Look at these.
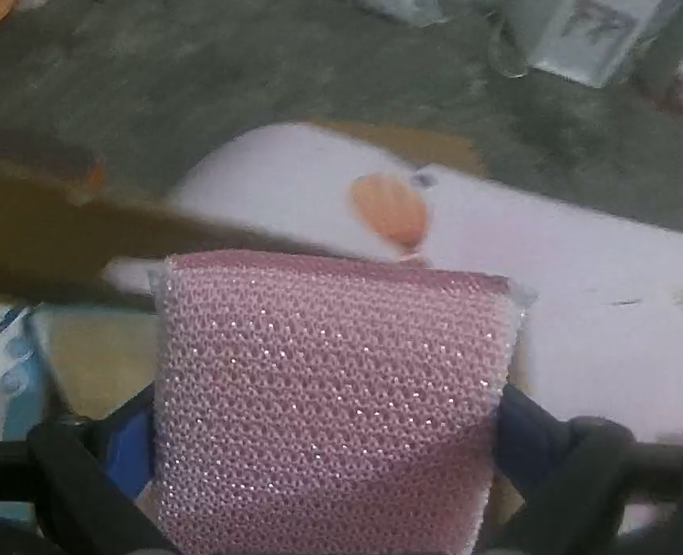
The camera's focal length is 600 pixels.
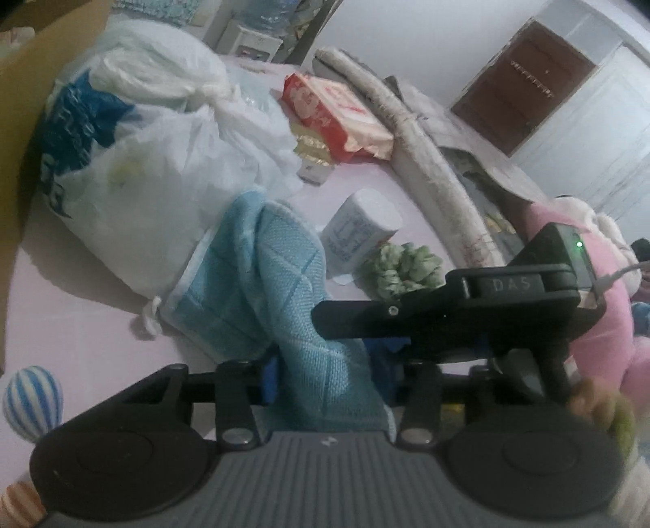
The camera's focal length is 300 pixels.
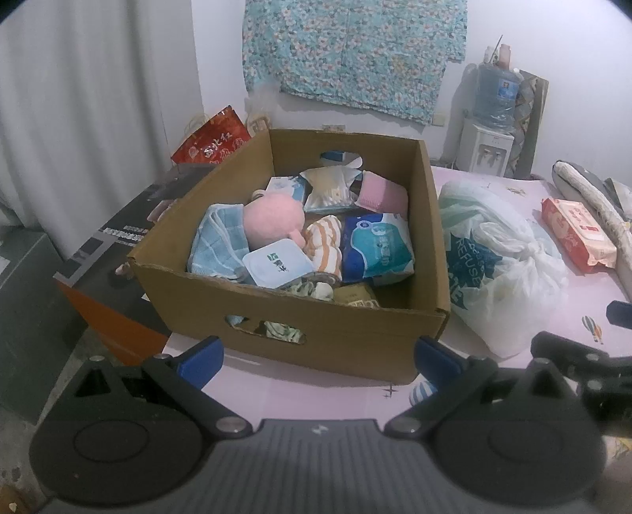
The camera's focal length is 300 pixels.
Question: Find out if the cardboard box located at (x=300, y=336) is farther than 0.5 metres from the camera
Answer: No

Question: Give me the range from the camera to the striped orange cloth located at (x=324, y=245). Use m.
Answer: 0.364 metres

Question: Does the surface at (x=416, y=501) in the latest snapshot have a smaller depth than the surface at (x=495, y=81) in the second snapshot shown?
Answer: Yes

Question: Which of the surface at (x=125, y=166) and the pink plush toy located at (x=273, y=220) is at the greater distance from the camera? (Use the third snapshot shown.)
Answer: The surface at (x=125, y=166)

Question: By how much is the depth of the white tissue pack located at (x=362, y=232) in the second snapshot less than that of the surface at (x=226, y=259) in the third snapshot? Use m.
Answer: 0.108 metres

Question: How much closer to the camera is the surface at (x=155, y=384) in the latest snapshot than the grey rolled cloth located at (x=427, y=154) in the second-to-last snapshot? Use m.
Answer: 0.317 metres

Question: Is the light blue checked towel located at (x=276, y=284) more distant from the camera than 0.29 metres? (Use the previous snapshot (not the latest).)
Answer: No

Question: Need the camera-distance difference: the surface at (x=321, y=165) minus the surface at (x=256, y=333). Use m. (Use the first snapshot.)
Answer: 0.334 metres

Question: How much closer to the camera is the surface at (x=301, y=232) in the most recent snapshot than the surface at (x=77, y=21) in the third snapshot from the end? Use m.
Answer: 0.741 metres

